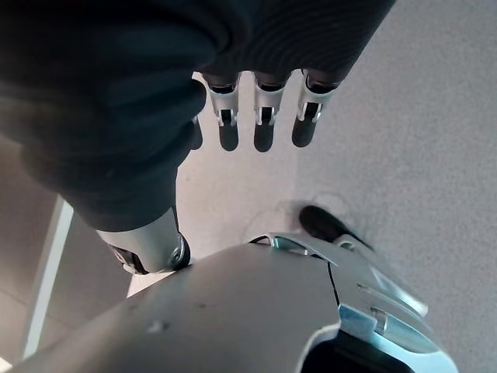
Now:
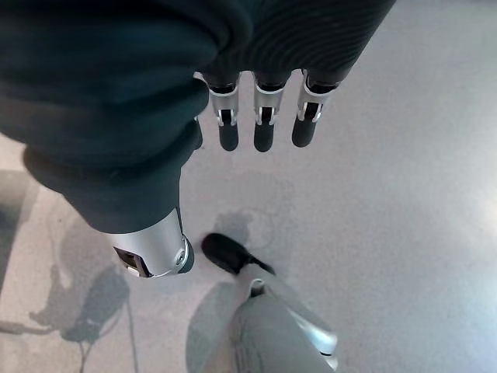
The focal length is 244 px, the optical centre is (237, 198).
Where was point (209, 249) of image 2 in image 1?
[306, 221]
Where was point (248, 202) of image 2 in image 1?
[353, 179]
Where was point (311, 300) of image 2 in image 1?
[416, 292]
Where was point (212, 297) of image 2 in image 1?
hidden
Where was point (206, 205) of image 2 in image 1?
[306, 179]
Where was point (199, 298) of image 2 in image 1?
hidden
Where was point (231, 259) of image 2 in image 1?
[329, 232]
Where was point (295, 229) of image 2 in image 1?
[407, 213]
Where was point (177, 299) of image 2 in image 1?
hidden
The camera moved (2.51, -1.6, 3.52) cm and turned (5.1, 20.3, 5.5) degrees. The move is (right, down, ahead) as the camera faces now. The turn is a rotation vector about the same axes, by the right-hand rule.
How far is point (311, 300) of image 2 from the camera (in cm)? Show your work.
In image 1: (416, 292)
Lens distortion: small
Without the rotation = (416, 292) rotated by (-5.1, -20.3, -5.5) degrees = (318, 288)
Disparity in y = 288 - 300 = -12 px
Pixels from centre = 288 - 198 = 90 px
Depth = (focal length * move down - pixels from centre * move ahead) / disparity = (244 * (-1.6) - 90 * 3.52) / (-12) = (-390.4 - 316.8) / (-12) = -707.2 / (-12) = 58.9 cm
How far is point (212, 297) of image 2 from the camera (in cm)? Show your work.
In image 1: hidden, so can't triangulate
Estimated depth: about 57.9 cm
